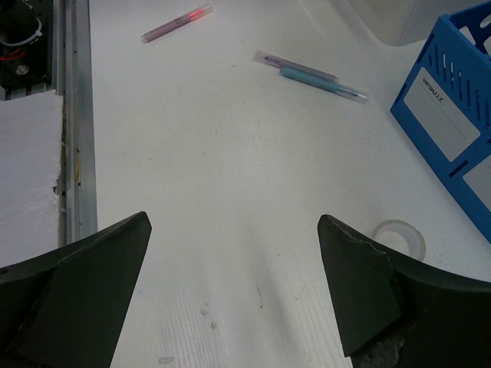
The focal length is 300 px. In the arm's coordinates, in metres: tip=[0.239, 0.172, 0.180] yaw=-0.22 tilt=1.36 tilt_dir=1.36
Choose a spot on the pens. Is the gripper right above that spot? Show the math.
Pens: pixel (309, 77)
Where the gripper would land: (247, 280)
Offset right in the picture ≈ 0.080 m
Offset up in the picture ≈ 0.252 m
Picture right, in the arm's axes = (cos(yaw), sin(yaw)) = (cos(-0.22), sin(-0.22)) = (0.976, -0.218)
Picture up, in the arm's axes = (-sin(yaw), cos(yaw)) = (0.218, 0.976)
Move = offset right × picture right + offset up × picture up = 0.080 × (0.976, -0.218) + 0.252 × (0.218, 0.976) = (0.133, 0.229) m
New position = tip + move = (0.239, 0.172) + (0.133, 0.229) = (0.372, 0.401) m
Distance to move = √(0.133² + 0.229²) = 0.265 m
Lined up (within 0.02 m)? 0.265 ≥ 0.02, so no
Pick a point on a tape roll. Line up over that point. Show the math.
Tape roll: pixel (400, 235)
Where the gripper would land: (247, 280)
Offset right in the picture ≈ 0.154 m
Offset up in the picture ≈ 0.043 m
Picture right, in the arm's axes = (cos(yaw), sin(yaw)) = (cos(-0.22), sin(-0.22)) = (0.976, -0.218)
Picture up, in the arm's axes = (-sin(yaw), cos(yaw)) = (0.218, 0.976)
Move = offset right × picture right + offset up × picture up = 0.154 × (0.976, -0.218) + 0.043 × (0.218, 0.976) = (0.160, 0.008) m
New position = tip + move = (0.239, 0.172) + (0.160, 0.008) = (0.399, 0.180) m
Distance to move = √(0.160² + 0.008²) = 0.160 m
Lined up before moving (within 0.02 m)? 0.160 ≥ 0.02, so no
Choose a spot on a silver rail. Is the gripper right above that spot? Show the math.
Silver rail: pixel (77, 116)
Where the gripper would land: (247, 280)
Offset right in the picture ≈ -0.240 m
Offset up in the picture ≈ 0.224 m
Picture right, in the arm's axes = (cos(yaw), sin(yaw)) = (cos(-0.22), sin(-0.22)) = (0.976, -0.218)
Picture up, in the arm's axes = (-sin(yaw), cos(yaw)) = (0.218, 0.976)
Move = offset right × picture right + offset up × picture up = -0.240 × (0.976, -0.218) + 0.224 × (0.218, 0.976) = (-0.185, 0.271) m
New position = tip + move = (0.239, 0.172) + (-0.185, 0.271) = (0.054, 0.443) m
Distance to move = √((-0.185)² + 0.271²) = 0.328 m
Lined up (within 0.02 m)? 0.328 ≥ 0.02, so no
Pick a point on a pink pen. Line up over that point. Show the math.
Pink pen: pixel (176, 23)
Where the gripper would land: (247, 280)
Offset right in the picture ≈ -0.112 m
Offset up in the picture ≈ 0.380 m
Picture right, in the arm's axes = (cos(yaw), sin(yaw)) = (cos(-0.22), sin(-0.22)) = (0.976, -0.218)
Picture up, in the arm's axes = (-sin(yaw), cos(yaw)) = (0.218, 0.976)
Move = offset right × picture right + offset up × picture up = -0.112 × (0.976, -0.218) + 0.380 × (0.218, 0.976) = (-0.026, 0.395) m
New position = tip + move = (0.239, 0.172) + (-0.026, 0.395) = (0.213, 0.567) m
Distance to move = √((-0.026)² + 0.395²) = 0.396 m
Lined up before moving (within 0.02 m)? 0.396 ≥ 0.02, so no
